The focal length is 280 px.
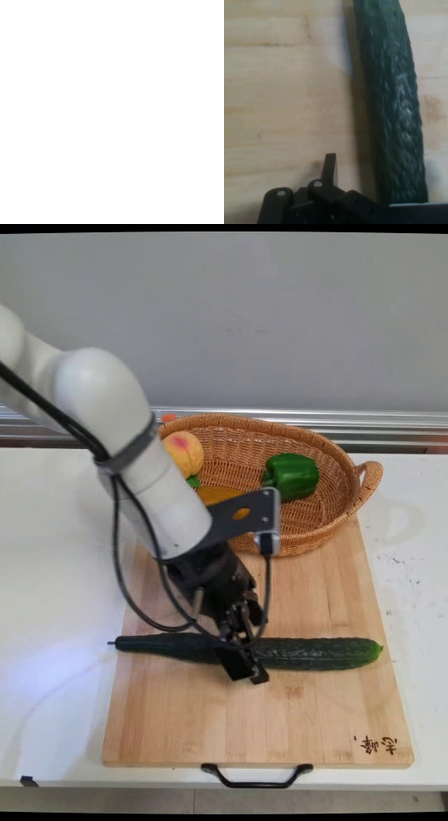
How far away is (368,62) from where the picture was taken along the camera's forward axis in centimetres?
19.9

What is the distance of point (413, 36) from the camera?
0.786 feet

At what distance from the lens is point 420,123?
0.630ft

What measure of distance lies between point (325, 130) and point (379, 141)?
44mm

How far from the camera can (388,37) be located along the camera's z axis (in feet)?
0.639

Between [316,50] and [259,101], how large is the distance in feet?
0.197

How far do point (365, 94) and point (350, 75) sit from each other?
0.027 m

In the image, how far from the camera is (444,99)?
23.1 cm

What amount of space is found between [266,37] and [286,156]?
0.093 m

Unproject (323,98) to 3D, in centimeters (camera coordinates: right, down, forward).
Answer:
(-1.0, -1.0, 21.7)

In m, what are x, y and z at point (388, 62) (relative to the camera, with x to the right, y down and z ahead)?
(0.036, -0.034, 0.191)

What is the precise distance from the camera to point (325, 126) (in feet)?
0.699

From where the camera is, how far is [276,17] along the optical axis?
22.7 cm

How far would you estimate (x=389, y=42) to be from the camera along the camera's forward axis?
0.194 metres

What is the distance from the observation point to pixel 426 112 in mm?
226

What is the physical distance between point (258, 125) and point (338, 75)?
2.81 inches

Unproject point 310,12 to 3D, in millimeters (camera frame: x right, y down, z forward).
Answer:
(-20, -81, 232)

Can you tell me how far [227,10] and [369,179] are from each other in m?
0.169
